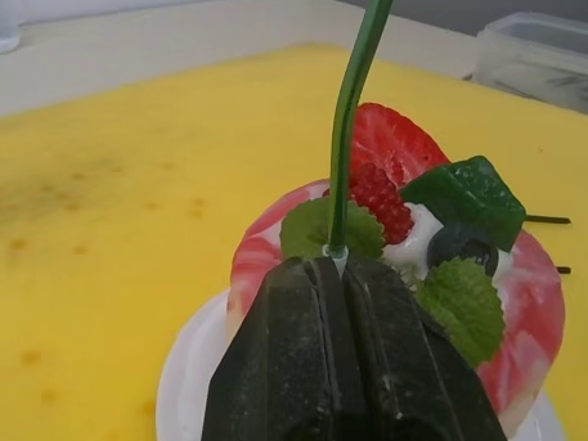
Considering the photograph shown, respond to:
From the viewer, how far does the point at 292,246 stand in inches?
4.30

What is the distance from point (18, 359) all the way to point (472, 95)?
1.341 ft

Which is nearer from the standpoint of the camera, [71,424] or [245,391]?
[245,391]

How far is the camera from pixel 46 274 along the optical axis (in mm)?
212

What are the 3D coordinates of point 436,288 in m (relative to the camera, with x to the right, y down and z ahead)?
(0.028, 0.013, 0.099)

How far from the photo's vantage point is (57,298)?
0.201 meters

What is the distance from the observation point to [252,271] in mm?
119

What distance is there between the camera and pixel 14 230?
0.234m

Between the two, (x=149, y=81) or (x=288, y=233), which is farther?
(x=149, y=81)

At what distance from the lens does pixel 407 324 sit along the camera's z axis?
2.80 inches

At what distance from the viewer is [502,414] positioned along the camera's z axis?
104 millimetres

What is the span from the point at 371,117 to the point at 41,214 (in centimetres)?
18.3

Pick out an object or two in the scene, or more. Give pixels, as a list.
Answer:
- green wavy candle (367,54)

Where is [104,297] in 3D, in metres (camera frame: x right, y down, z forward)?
(-0.077, 0.032, 0.204)

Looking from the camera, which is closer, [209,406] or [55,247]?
[209,406]

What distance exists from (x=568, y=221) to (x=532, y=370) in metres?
0.200

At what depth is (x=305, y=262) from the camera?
3.56 inches
